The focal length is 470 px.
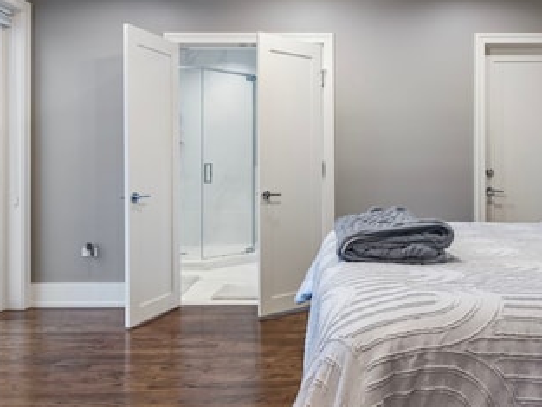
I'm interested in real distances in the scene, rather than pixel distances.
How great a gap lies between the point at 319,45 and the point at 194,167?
261cm

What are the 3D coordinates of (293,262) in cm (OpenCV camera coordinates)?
(20, 43, 362)

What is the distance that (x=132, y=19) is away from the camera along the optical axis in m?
3.74

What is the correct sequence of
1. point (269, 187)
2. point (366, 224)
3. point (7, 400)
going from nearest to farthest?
point (366, 224)
point (7, 400)
point (269, 187)

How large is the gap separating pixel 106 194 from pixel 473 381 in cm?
338

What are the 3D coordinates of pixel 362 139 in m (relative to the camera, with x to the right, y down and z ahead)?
(0.75, -0.52, 3.65)

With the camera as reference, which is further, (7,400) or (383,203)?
(383,203)

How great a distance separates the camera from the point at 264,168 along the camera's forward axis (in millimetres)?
3420

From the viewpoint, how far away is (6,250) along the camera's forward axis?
3.88 meters

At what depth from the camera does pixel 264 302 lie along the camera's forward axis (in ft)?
11.3

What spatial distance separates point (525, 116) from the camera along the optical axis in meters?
3.58

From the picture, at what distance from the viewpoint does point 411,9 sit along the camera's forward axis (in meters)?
3.49

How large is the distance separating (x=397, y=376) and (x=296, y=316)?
256 centimetres

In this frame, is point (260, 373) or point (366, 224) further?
point (260, 373)

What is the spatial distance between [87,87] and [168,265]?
1541 millimetres

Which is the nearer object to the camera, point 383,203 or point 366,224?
point 366,224

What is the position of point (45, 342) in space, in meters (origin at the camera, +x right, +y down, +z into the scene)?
(-1.36, 0.84, 3.16)

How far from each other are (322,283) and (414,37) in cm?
270

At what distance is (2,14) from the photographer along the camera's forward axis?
3608 mm

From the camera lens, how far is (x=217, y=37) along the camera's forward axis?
367 centimetres

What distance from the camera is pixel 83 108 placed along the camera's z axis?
3.85 m

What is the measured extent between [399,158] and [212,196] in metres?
2.77

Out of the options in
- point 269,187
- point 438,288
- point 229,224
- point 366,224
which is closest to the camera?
point 438,288
